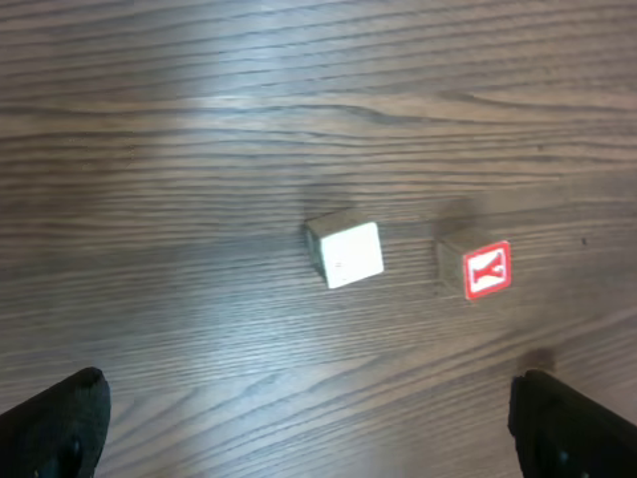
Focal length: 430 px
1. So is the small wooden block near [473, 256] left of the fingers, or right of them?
Right, that's it.
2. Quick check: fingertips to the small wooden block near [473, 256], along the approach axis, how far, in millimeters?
The small wooden block near [473, 256] is 141 millimeters ahead.
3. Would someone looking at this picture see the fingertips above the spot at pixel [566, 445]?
Yes.
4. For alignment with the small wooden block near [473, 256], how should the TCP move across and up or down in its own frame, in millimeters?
Aligning the claw with the small wooden block near [473, 256] in the tool frame takes 94 millimeters to the right and 42 millimeters down.
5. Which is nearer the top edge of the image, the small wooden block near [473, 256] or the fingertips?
The small wooden block near [473, 256] is nearer the top of the image than the fingertips.
